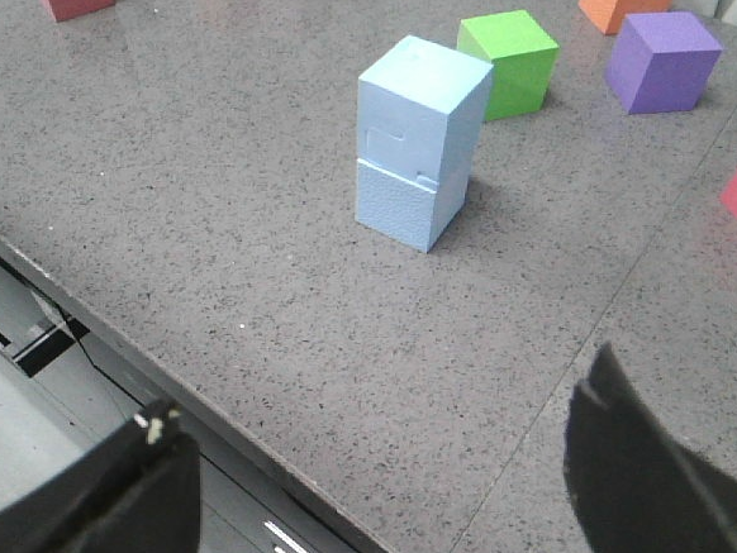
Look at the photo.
Guess how far pixel x=255, y=103 is from the lens. (in centimetres) Leave out the unit.
53.8
Find the depth of pixel x=518, y=525. (in centimetres) Leave out the unit.
32.6
If I'm looking through this camera, how far away is pixel x=198, y=356 in centimetres? Leave out the unit.
38.0
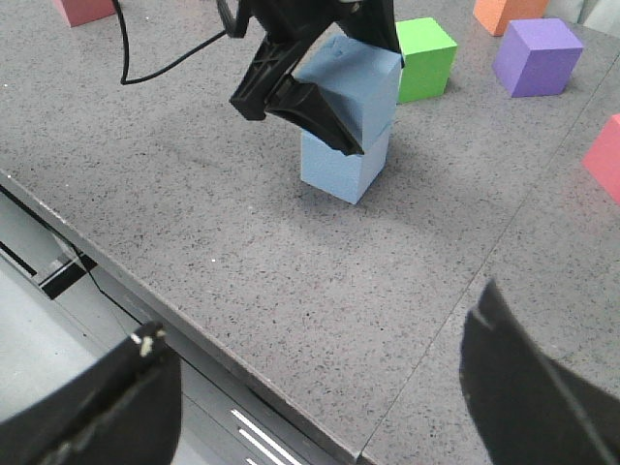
Guess how far pixel x=515, y=102 is from the lens. (in centimetres) Leave out the unit.
53.8
Find the depth of pixel x=359, y=365. (in centimetres) Leave out the unit.
34.2
If I'm looking through this camera, how far away is pixel x=31, y=38 in centimetres? Leave out the unit.
58.5
